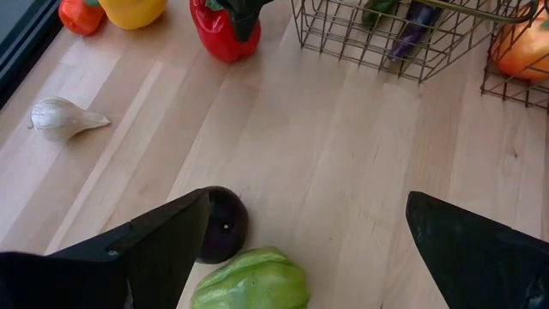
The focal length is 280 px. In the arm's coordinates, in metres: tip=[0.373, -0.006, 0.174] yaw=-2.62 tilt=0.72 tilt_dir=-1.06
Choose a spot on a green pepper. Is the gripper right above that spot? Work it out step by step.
Green pepper: at (253, 279)
Spot straight below the gripper: (287, 241)
Gap right in the picture ~ -0.029 m
Gap up in the picture ~ -0.032 m
Picture right, in the arm's axes = (cos(yaw), sin(yaw)) = (cos(-2.62), sin(-2.62)) = (-0.867, -0.498)
Picture up, in the arm's axes = (-sin(yaw), cos(yaw)) = (0.498, -0.867)
Move = gap right * picture right + gap up * picture up = -0.029 * (-0.867, -0.498) + (-0.032) * (0.498, -0.867) = (0.009, 0.042) m
Target = tip + move = (0.373, -0.006) + (0.009, 0.042) = (0.382, 0.036) m
Length of the move = sqrt(0.009**2 + 0.042**2) = 0.043 m
Lined up (within 0.02 m)? 0.043 >= 0.02, so no
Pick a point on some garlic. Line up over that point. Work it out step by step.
Garlic: at (60, 116)
Spot straight below the gripper: (287, 241)
Gap right in the picture ~ -0.228 m
Gap up in the picture ~ 0.119 m
Picture right, in the arm's axes = (cos(yaw), sin(yaw)) = (cos(-2.62), sin(-2.62)) = (-0.867, -0.498)
Picture up, in the arm's axes = (-sin(yaw), cos(yaw)) = (0.498, -0.867)
Move = gap right * picture right + gap up * picture up = -0.228 * (-0.867, -0.498) + 0.119 * (0.498, -0.867) = (0.257, 0.010) m
Target = tip + move = (0.373, -0.006) + (0.257, 0.010) = (0.630, 0.004) m
Length of the move = sqrt(0.257**2 + 0.010**2) = 0.257 m
Already lined up (within 0.02 m)? 0.257 >= 0.02, so no
